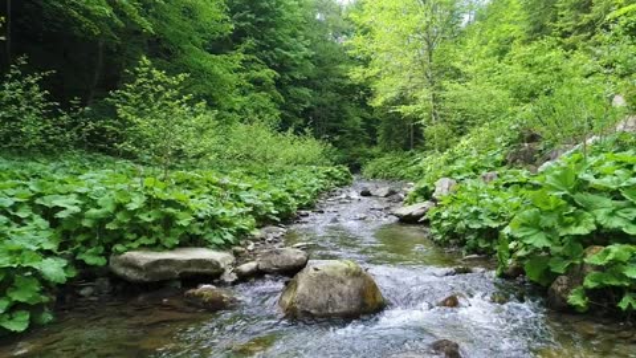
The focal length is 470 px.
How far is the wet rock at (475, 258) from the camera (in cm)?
670.9
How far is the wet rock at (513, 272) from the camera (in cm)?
565.6
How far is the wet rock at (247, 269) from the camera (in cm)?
582.2
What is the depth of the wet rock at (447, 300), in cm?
490.6
